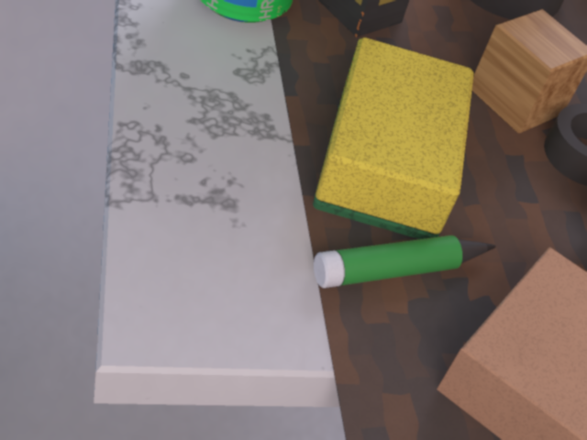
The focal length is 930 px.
The marker at pixel (x=394, y=259) or the spot at (x=520, y=71), farther from camera? -> I'd go with the spot at (x=520, y=71).
Give the depth of the spot at (x=250, y=3) relative to the camera. -> It's about 0.528 metres away.
Find which of the spot at (x=394, y=144) and the spot at (x=77, y=375) lies farther from the camera. -> Farther: the spot at (x=77, y=375)
Any idea how far the sponge at pixel (x=397, y=141) is from the marker at pixel (x=394, y=259)? -> Roughly 0.059 metres.
How far away does the block at pixel (x=530, y=70) sit from the point where this was shot? -> Close to 0.503 metres.
camera distance: the sponge at pixel (x=397, y=141) less than the spot at (x=535, y=422)? -> no
Next, the distance between the spot at (x=329, y=430) and the spot at (x=535, y=422). -> It's about 1.099 metres.
